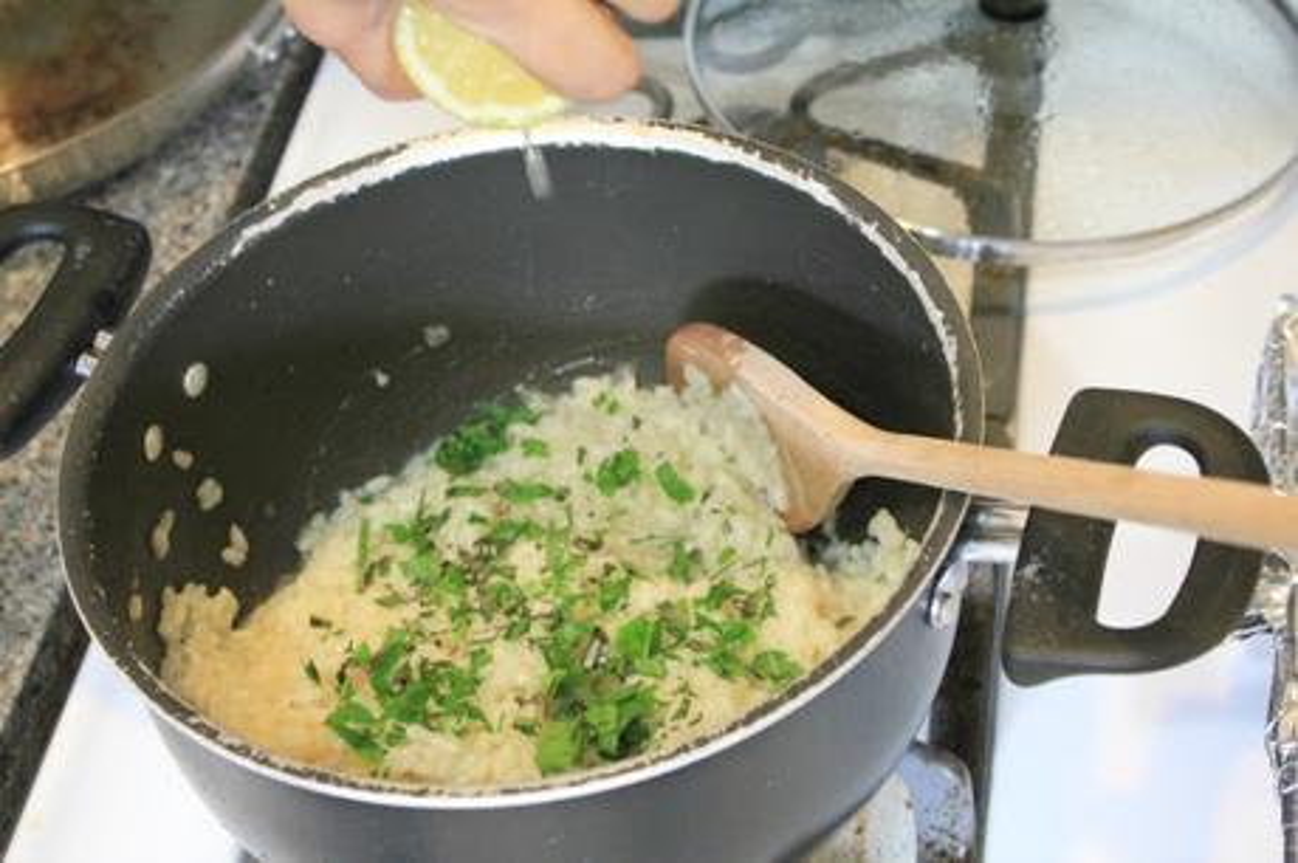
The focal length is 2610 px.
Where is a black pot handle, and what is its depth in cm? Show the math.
Location: (1084, 551)
Edge pixels: (1065, 675), (1192, 404)
Size in the image = √((1192 - 1065)² + (675 - 404)²) = 299 px
True size ≈ 7.4 cm
Distance from the camera = focal length × true size / size in the image = 2610 × 7.4 / 299 = 64.6 cm
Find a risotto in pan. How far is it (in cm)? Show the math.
Location: (537, 596)
Edge pixels: (170, 681), (887, 517)
Size in the image = √((887 - 170)² + (681 - 517)²) = 736 px
True size ≈ 21.6 cm
Distance from the camera = focal length × true size / size in the image = 2610 × 21.6 / 736 = 76.6 cm
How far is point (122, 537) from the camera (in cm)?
72.9
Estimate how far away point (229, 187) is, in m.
0.911
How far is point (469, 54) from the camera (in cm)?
73.5
